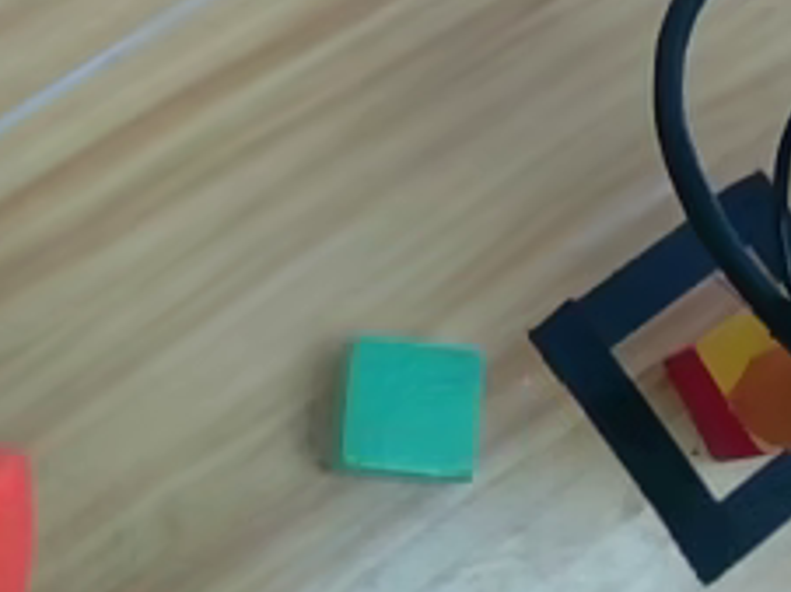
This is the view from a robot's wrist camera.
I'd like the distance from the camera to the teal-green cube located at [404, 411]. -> Its depth is about 40.9 centimeters.
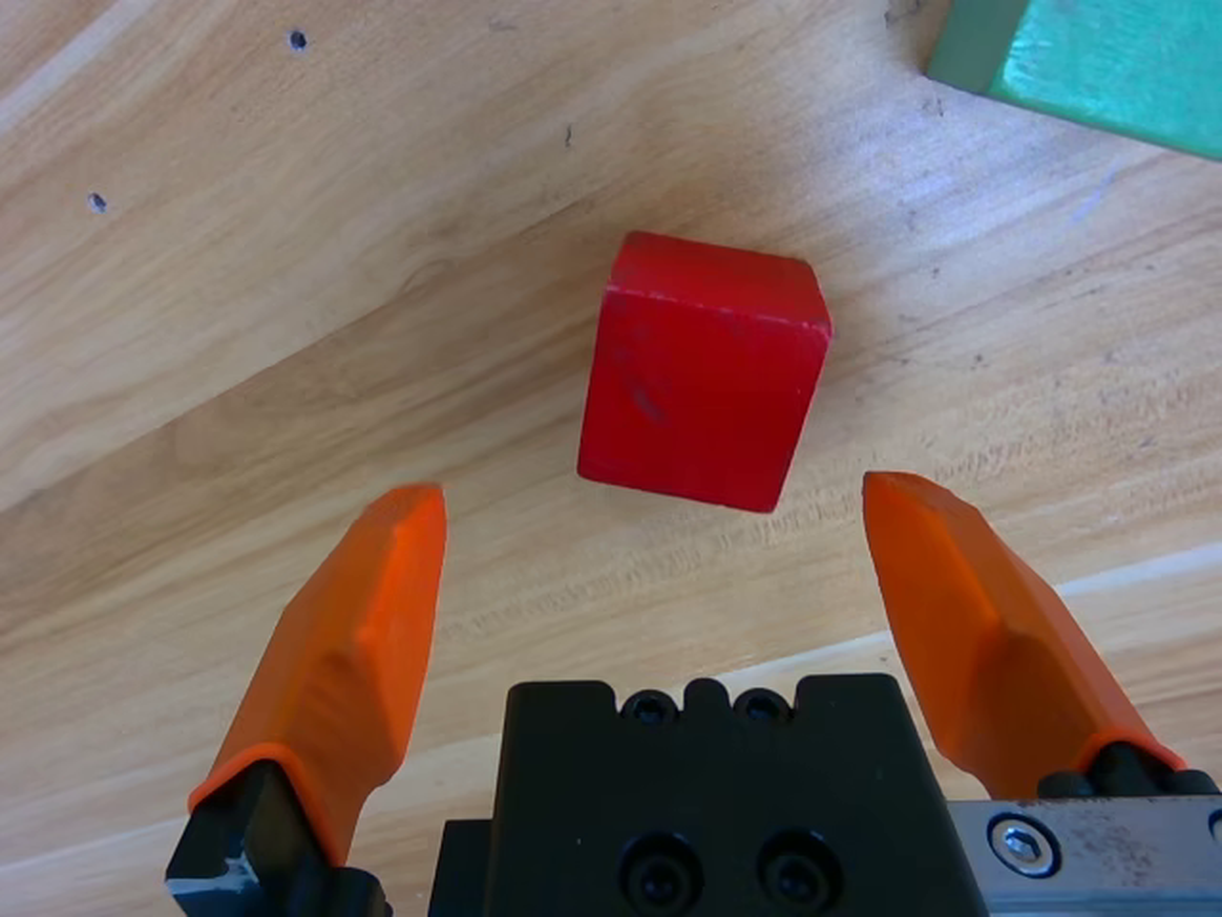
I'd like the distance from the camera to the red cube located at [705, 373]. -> Its depth is about 13.3 centimeters.
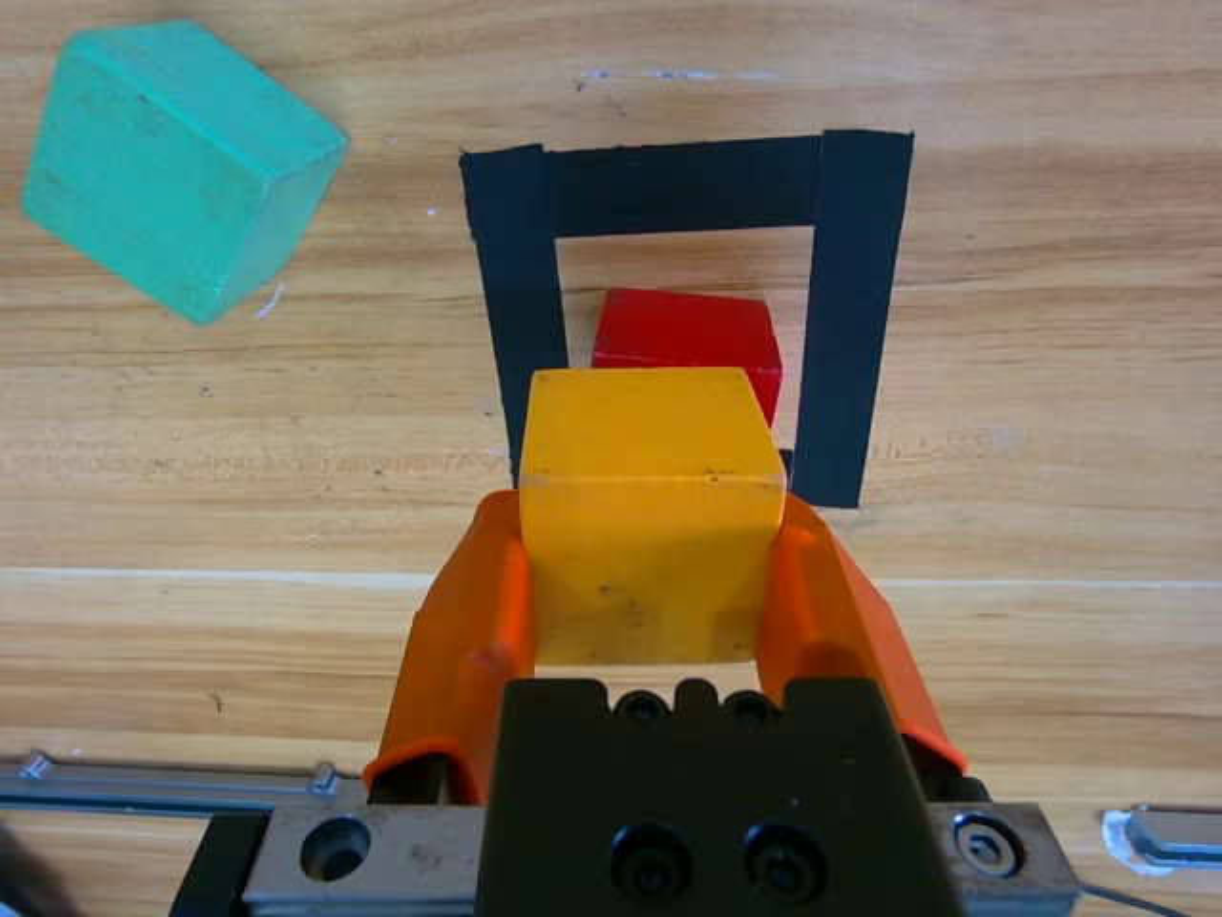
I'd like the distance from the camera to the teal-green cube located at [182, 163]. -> Its depth is about 14.0 centimeters.
